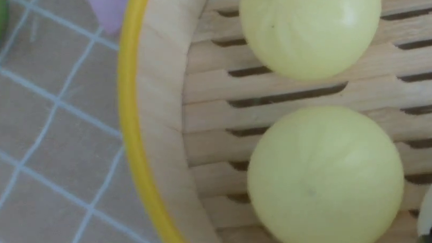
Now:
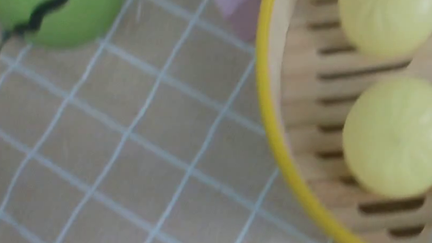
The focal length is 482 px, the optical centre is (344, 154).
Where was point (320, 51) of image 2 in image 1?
[230, 72]
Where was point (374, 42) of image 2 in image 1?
[289, 61]
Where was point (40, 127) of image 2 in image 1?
out of view
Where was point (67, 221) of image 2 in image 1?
out of view
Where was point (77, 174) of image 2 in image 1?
out of view
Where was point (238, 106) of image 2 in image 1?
hidden
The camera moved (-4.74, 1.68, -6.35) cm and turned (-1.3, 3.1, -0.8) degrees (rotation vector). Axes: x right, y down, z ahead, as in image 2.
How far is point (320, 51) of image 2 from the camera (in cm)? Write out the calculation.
Same point in image 1: (230, 72)
Lens distortion: small
With the camera's turn undone = (230, 72) rotated by (1.3, -3.1, 0.8) degrees = (203, 58)
Parallax in x = 203 − 320 = -117 px
Pixels from centre = 203 − 344 = -141 px
Depth = (focal length × move right − pixels from centre × move ahead) / parallax = (482 × (-4.74) − (-141) × (-6.35)) / (-117) = (-2284.68 − 895.35) / (-117) = -3180.03 / (-117) = 27.2 cm
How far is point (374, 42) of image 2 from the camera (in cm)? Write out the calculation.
Same point in image 1: (289, 61)
Lens distortion: small
With the camera's turn undone = (289, 61) rotated by (1.3, -3.1, 0.8) degrees = (263, 48)
Parallax in x = 263 − 374 = -111 px
Pixels from centre = 263 − 344 = -81 px
Depth = (focal length × move right − pixels from centre × move ahead) / parallax = (482 × (-4.74) − (-81) × (-6.35)) / (-111) = (-2284.68 − 514.35) / (-111) = -2799.03 / (-111) = 25.2 cm
